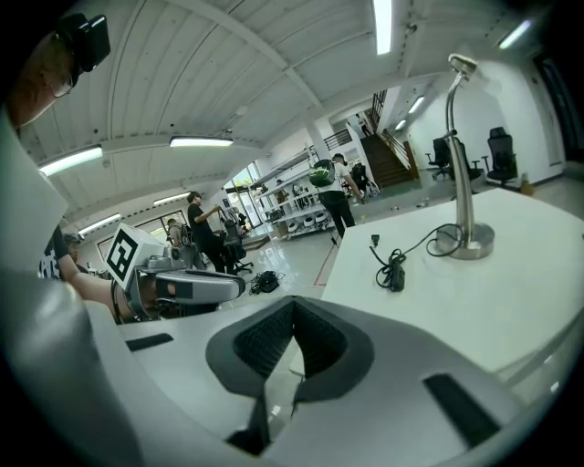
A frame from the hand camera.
<question>Range to pixel (226, 149) in meters? Format: JSON</question>
<answer>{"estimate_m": 2.85}</answer>
<question>Where along the depth axis is pixel (176, 191), counting from the camera in meters? Format: JSON</question>
<answer>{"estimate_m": 3.31}</answer>
<question>Of pixel (381, 291) and pixel (415, 196), which sits deeper in the scene? Format: JSON</question>
<answer>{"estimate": "pixel (415, 196)"}</answer>
<question>Order pixel (281, 156) and pixel (199, 295) by distance to the camera: which is closest? Format: JSON</question>
<answer>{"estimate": "pixel (199, 295)"}</answer>
<question>What is the true 3D distance from pixel (199, 295) to pixel (415, 196) in meters? Format: JSON</question>
<answer>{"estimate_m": 3.68}</answer>
